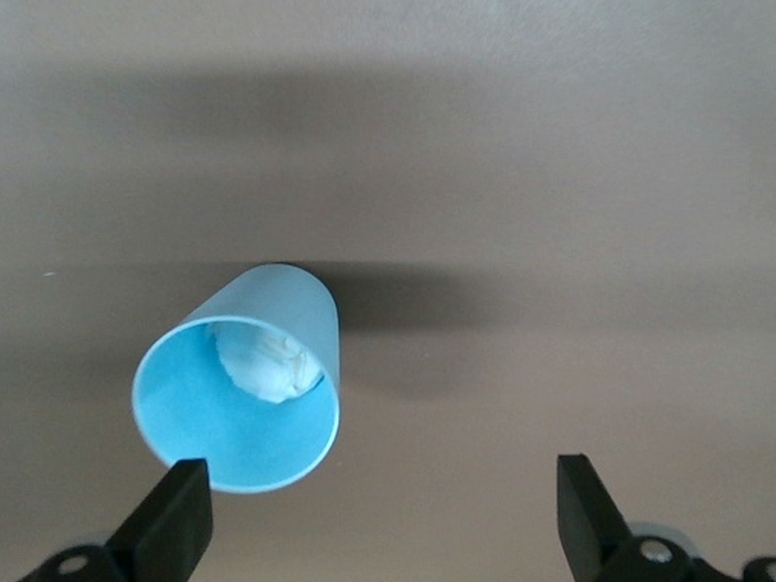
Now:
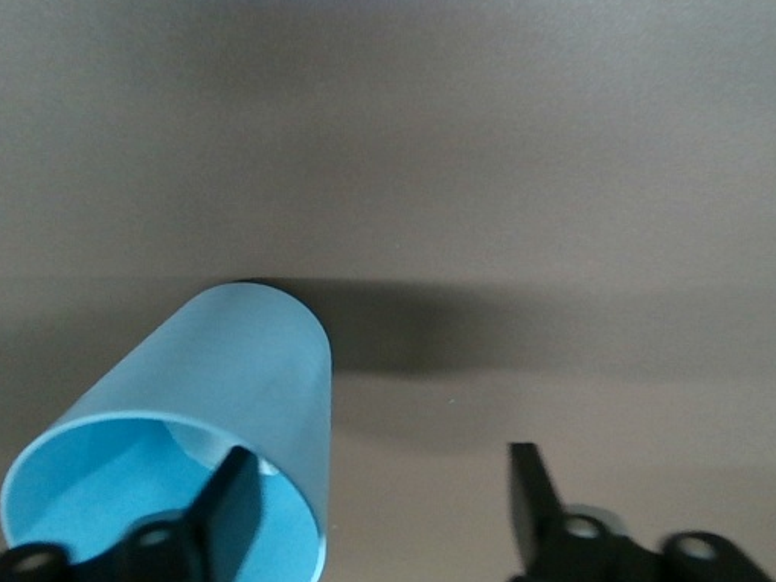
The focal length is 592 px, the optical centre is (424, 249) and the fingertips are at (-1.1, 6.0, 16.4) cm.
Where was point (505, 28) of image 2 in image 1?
[457, 92]
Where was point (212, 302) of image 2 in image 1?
[256, 274]
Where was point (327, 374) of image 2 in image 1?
[335, 325]
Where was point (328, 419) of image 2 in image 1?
[337, 354]
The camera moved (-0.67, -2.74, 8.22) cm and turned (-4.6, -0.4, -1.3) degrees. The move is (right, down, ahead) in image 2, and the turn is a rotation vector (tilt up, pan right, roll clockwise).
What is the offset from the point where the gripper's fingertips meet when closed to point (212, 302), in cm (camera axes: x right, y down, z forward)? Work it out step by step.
Same point in image 1: (256, 274)
Lens distortion: small
Without the rotation = (256, 274) rotated by (4.6, 0.4, 1.3) degrees = (260, 223)
Shift in y = 223 - 302 = -79 px
Pixels from centre = 223 - 249 = -26 px
Depth = (focal length * move down - pixels from centre * move ahead) / shift = (592 * (-2.74) - (-26) * 8.22) / (-79) = (-1622.08 - (-213.72)) / (-79) = -1408.36 / (-79) = 17.8 cm
Right of the camera = (x - centre x) * depth / focal length = (212 - 424) * 17.8 / 592 = -6.4 cm
Down from the camera = (y - centre y) * depth / focal length = (302 - 249) * 17.8 / 592 = 1.6 cm
Offset = (right, down, depth) - fingertips = (-6.4, 1.6, 17.8) - (-1.1, 6.0, 16.4) = (-5.3, -4.4, 1.4) cm
Between the fingers? no
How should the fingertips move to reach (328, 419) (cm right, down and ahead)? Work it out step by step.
Same point in image 1: (337, 354)
Lens distortion: small
Without the rotation = (337, 354) rotated by (4.6, 0.4, 1.3) degrees = (340, 304)
Shift in y = 304 - 419 = -115 px
Pixels from centre = 304 - 249 = 55 px
Depth = (focal length * move down - pixels from centre * move ahead) / shift = (592 * (-2.74) - 55 * 8.22) / (-115) = (-1622.08 - 452.1) / (-115) = -2074.18 / (-115) = 18.0 cm
Right of the camera = (x - centre x) * depth / focal length = (328 - 424) * 18.0 / 592 = -2.9 cm
Down from the camera = (y - centre y) * depth / focal length = (419 - 249) * 18.0 / 592 = 5.2 cm
Offset = (right, down, depth) - fingertips = (-2.9, 5.2, 18.0) - (-1.1, 6.0, 16.4) = (-1.8, -0.8, 1.6) cm
Between the fingers? no
